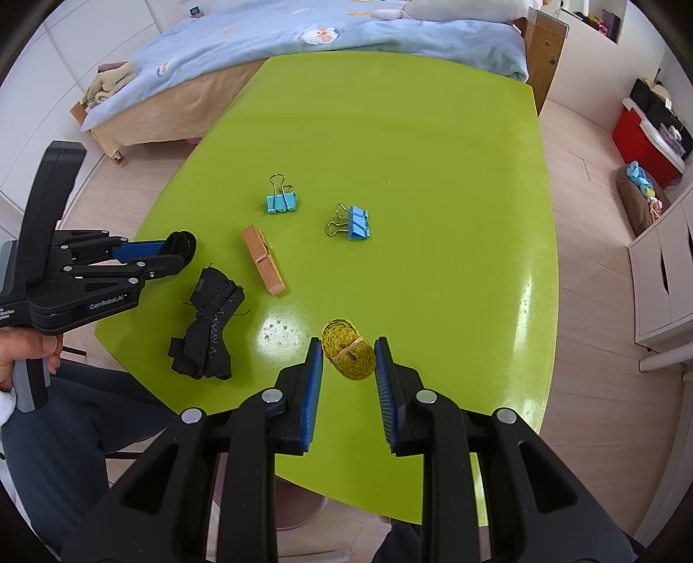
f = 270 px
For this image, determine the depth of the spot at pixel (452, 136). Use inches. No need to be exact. approx. 9 inches
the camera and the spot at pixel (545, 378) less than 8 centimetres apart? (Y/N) N
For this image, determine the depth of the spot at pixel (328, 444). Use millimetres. approx. 151 millimetres
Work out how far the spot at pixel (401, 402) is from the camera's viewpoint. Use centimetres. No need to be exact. approx. 8 centimetres
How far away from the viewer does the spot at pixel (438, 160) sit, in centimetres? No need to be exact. approx. 23 centimetres
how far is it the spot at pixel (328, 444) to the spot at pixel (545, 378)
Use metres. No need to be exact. approx. 0.17 metres
